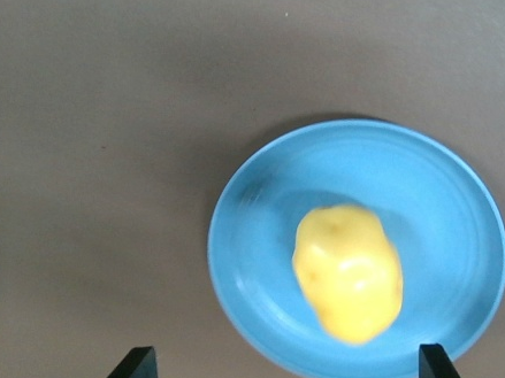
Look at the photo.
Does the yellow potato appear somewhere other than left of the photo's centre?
yes
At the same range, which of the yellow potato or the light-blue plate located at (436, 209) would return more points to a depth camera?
the light-blue plate
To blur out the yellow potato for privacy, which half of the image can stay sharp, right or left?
left
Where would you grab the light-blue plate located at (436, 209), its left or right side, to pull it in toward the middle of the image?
left
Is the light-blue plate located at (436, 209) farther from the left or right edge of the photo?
left
